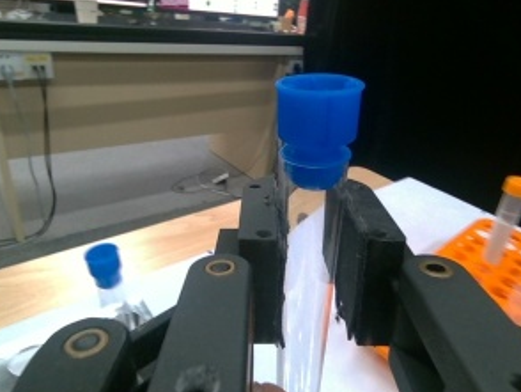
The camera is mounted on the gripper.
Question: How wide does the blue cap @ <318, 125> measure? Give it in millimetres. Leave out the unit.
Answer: 16

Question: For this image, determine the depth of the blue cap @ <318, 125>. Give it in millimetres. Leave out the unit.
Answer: 75

